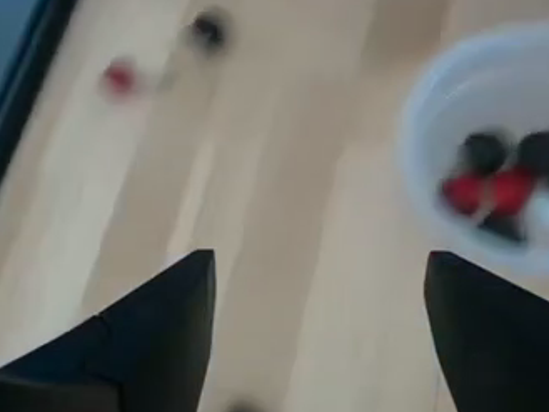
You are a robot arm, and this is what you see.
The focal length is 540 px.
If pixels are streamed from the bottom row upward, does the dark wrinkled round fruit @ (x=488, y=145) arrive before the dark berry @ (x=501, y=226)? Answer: no
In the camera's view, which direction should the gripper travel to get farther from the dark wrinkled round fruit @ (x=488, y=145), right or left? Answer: left
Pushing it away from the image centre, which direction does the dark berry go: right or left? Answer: right
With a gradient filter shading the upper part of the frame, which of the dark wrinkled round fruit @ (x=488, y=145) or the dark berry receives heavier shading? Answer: the dark wrinkled round fruit
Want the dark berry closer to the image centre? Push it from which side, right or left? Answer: right
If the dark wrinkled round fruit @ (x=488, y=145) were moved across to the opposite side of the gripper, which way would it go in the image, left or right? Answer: left
